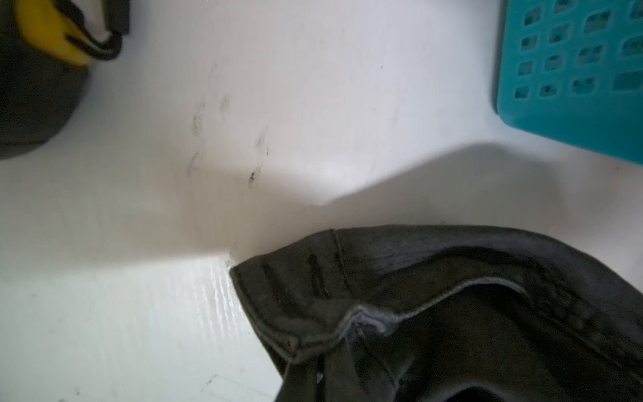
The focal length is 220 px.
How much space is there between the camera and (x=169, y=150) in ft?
0.293

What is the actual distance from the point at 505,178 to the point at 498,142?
0.029 meters

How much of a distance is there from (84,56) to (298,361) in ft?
0.342

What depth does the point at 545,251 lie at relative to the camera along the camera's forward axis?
11.9 cm

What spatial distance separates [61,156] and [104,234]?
30 mm

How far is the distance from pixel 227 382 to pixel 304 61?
163mm

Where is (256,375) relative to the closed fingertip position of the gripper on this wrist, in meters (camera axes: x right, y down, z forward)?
(-0.038, 0.047, 0.040)

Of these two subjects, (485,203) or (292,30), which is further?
(485,203)

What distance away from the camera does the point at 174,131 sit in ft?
0.290

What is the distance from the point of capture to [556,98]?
4.15 inches

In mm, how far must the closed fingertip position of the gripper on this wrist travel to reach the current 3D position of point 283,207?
53

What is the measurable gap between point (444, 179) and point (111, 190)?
0.553ft

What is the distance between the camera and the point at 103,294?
95 millimetres

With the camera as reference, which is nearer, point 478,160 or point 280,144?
point 280,144

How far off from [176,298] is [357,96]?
12.5cm

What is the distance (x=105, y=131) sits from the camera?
0.081 m

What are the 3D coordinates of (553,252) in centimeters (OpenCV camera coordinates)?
(12.3, 2.5, 11.8)

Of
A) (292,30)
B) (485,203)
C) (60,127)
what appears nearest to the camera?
(60,127)

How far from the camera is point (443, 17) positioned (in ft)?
0.371

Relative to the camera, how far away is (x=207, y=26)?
3.28 inches

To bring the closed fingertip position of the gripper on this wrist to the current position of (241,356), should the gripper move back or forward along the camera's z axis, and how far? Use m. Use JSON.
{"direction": "forward", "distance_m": 0.033}

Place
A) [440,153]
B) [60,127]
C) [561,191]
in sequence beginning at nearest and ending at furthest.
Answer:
[60,127], [440,153], [561,191]

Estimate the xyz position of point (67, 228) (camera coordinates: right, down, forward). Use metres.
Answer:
(-0.096, 0.010, 0.085)

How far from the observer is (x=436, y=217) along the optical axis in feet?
0.486

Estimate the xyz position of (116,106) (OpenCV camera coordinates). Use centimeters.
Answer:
(-7.4, -3.2, 8.1)

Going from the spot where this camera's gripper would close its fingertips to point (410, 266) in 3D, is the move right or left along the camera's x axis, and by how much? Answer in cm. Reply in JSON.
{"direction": "right", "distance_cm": 4.9}

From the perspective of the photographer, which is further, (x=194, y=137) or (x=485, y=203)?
(x=485, y=203)
